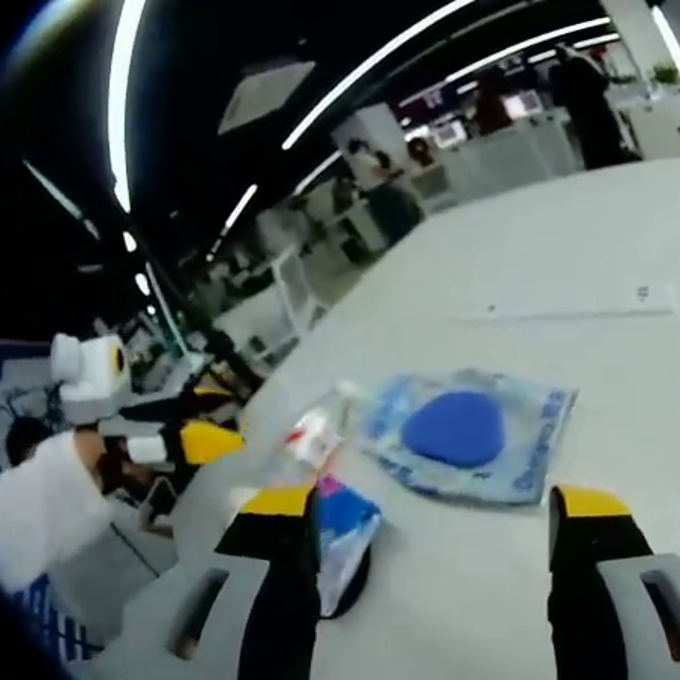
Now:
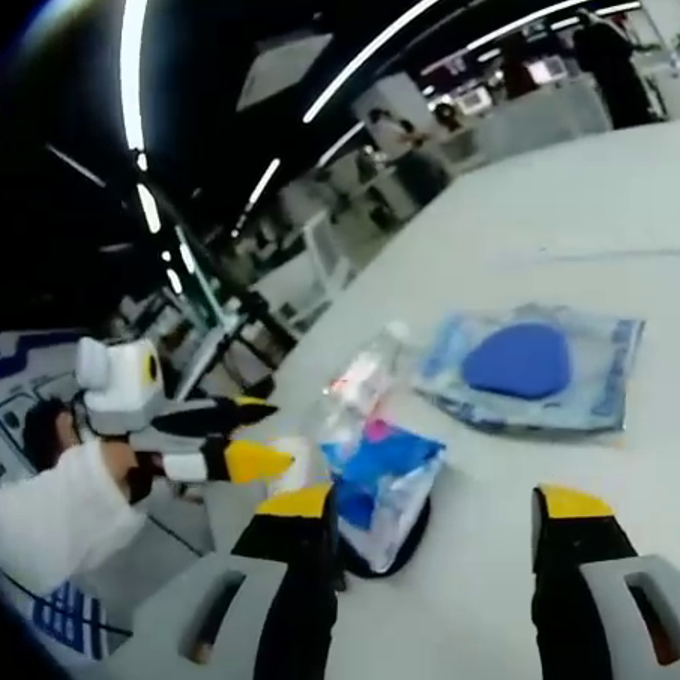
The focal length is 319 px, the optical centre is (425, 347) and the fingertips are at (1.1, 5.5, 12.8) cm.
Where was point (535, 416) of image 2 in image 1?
[463, 485]
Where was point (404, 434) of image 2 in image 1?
[348, 492]
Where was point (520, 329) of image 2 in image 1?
[456, 397]
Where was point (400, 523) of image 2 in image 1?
[341, 575]
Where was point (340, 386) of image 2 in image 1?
[293, 440]
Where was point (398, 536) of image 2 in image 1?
[339, 586]
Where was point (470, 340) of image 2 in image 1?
[413, 402]
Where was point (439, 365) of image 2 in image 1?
[382, 427]
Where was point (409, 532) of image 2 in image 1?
[349, 584]
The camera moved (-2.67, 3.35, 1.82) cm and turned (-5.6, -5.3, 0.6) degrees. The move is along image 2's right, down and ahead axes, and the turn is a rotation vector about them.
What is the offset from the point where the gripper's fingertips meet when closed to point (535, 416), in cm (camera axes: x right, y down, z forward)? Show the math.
Match in image 1: (463, 485)
Lens distortion: too large to triangulate
Depth by eye: about 21.0 cm
Right of the camera: about 7.7 cm
Down from the camera: about 4.9 cm
Offset = (right, down, depth) - fingertips = (7.7, 4.9, 21.0) - (1.1, 5.5, 12.8) = (6.6, -0.6, 8.2) cm
Between the fingers? no
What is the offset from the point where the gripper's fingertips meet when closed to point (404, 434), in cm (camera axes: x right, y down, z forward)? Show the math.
Match in image 1: (348, 492)
Lens distortion: too large to triangulate
Depth by eye: about 26.5 cm
Right of the camera: about -1.8 cm
Down from the camera: about 7.5 cm
Offset = (right, down, depth) - fingertips = (-1.8, 7.5, 26.5) - (1.1, 5.5, 12.8) = (-2.9, 2.0, 13.7) cm
Between the fingers? no
